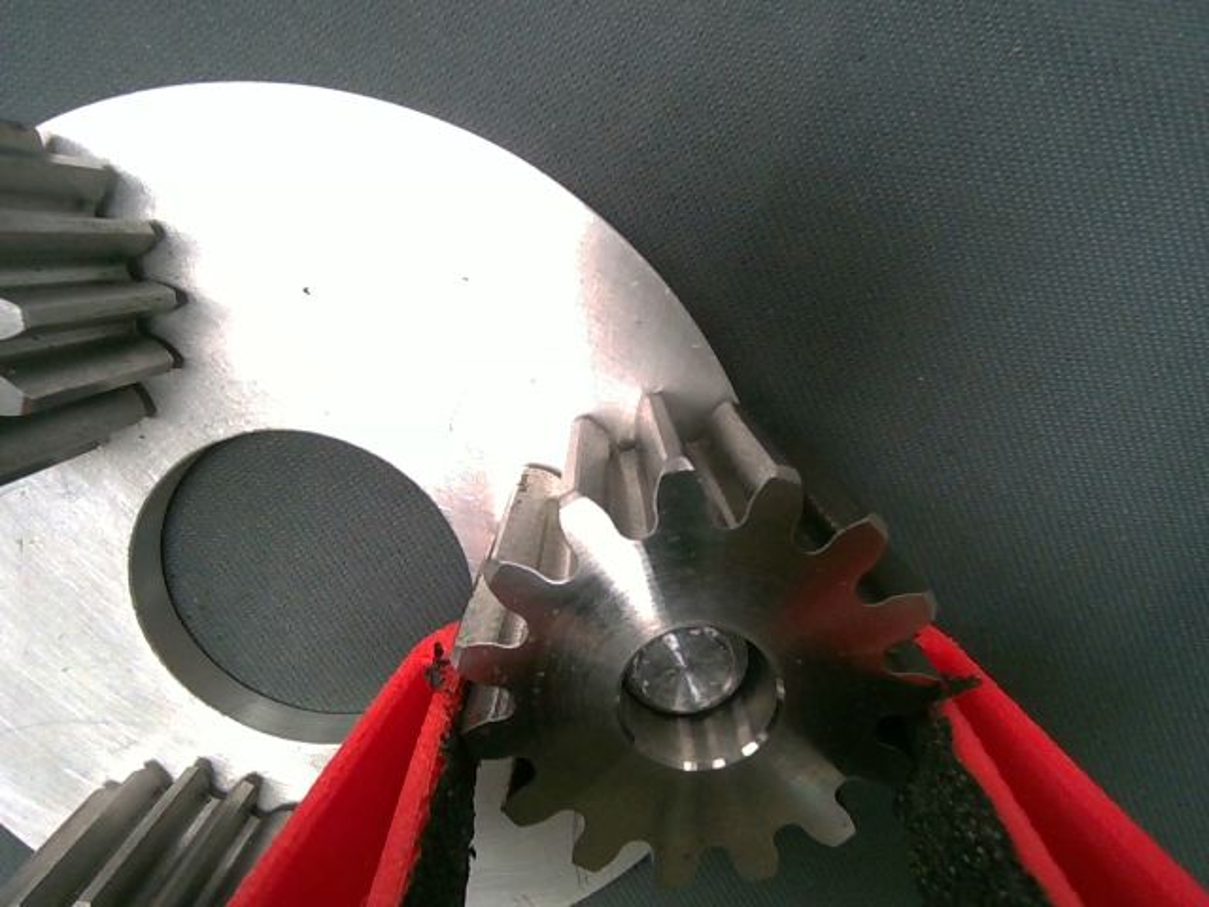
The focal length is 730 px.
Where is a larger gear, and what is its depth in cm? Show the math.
Location: (686, 675)
Endpoints: (506, 520), (840, 783)
Size in pixels = √((840 - 506)² + (783 - 520)²) = 425 px
True size ≈ 4.5 cm
Depth = focal length × true size / size in pixels = 730 × 4.5 / 425 = 7.7 cm
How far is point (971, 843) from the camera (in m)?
0.07
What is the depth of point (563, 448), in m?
0.10
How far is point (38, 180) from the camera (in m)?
0.08
